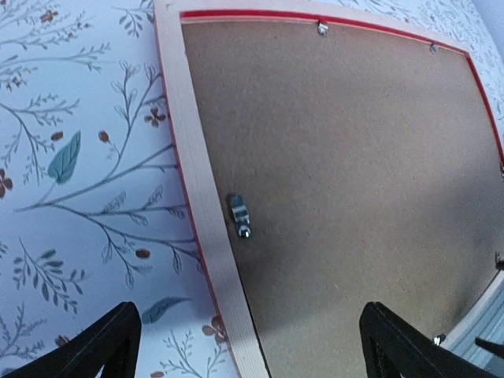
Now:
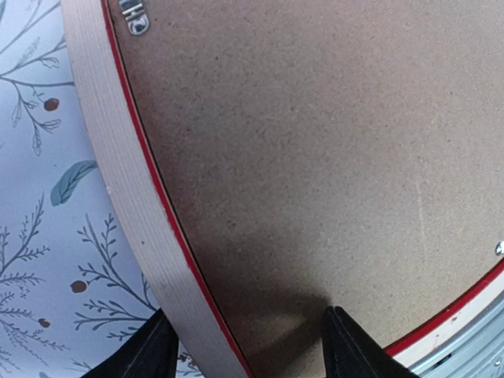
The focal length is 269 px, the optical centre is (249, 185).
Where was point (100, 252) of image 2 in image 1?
[179, 353]
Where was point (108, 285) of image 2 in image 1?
[182, 372]
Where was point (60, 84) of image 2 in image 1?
[150, 240]
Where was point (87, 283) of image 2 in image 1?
[165, 372]
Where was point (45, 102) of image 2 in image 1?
[136, 251]
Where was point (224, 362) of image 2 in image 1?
out of view
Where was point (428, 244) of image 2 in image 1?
hidden
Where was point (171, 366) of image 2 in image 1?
on the gripper
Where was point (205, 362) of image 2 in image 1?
out of view
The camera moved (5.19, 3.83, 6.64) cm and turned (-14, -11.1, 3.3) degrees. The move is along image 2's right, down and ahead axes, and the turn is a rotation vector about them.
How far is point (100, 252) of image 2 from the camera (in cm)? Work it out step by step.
Match in image 1: (179, 353)
Lens distortion: too large to triangulate
Depth ≈ 9.4 cm
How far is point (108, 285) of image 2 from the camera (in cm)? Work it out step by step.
Match in image 1: (182, 372)
Lens distortion: too large to triangulate
Depth ≈ 9.6 cm
